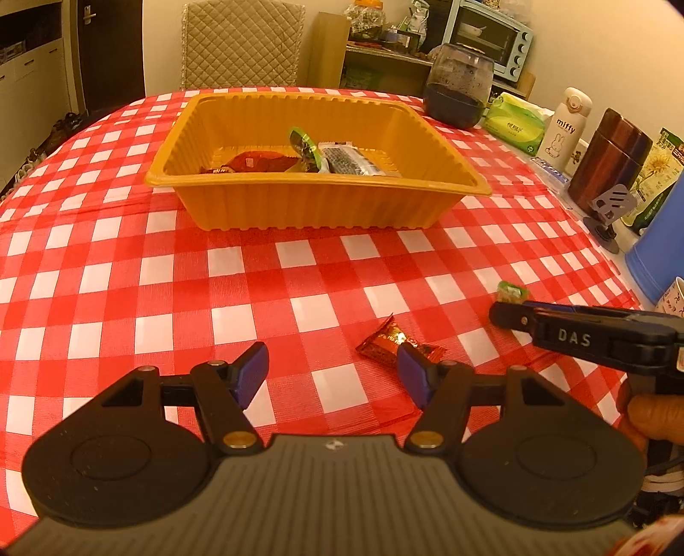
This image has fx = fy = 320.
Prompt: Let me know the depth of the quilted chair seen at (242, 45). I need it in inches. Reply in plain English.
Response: The camera is 34.7 inches from the quilted chair seen at (242, 45).

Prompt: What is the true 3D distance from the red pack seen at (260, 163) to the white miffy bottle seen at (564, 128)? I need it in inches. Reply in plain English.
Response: About 21.6 inches.

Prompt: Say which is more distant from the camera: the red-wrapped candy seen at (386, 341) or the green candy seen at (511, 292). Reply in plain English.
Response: It's the green candy.

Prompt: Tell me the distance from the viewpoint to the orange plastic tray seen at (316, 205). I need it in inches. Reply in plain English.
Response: Maybe 9.5 inches.

